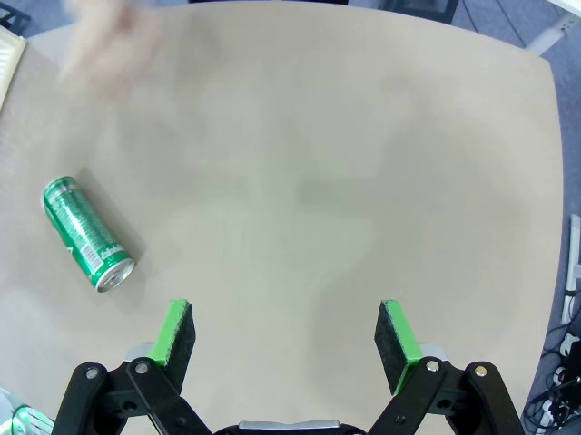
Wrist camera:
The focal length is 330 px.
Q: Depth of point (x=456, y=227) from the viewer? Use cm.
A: 30.9 cm
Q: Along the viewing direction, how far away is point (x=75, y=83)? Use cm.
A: 34.8 cm
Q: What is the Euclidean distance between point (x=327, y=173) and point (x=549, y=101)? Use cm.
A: 31.1 cm
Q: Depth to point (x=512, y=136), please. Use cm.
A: 30.8 cm
